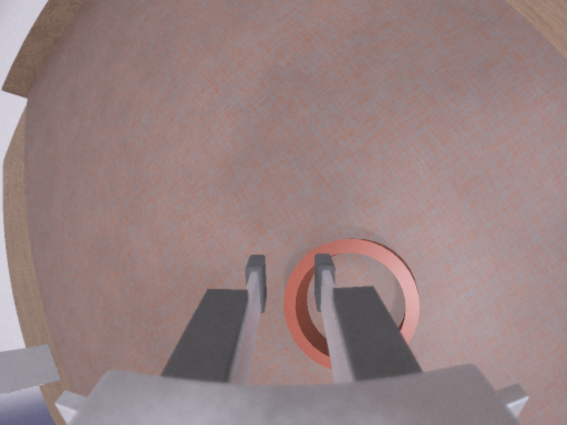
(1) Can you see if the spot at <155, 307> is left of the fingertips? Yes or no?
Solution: Yes
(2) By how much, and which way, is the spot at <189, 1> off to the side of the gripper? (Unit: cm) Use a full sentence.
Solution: In the left-right direction, the spot at <189, 1> is displaced from the claw by 13.6 cm left.
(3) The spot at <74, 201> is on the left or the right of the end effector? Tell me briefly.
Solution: Measured against the claw, the spot at <74, 201> lies left.
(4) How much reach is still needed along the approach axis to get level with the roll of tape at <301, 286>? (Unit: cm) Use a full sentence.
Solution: In the pointing direction, the distance still to close between the jaws and the roll of tape at <301, 286> is 6.9 cm.
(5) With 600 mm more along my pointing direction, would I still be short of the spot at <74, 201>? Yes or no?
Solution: No
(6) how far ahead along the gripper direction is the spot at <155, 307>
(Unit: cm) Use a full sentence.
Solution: The along-axis distance from the fingertips to the spot at <155, 307> works out to 14.0 cm.
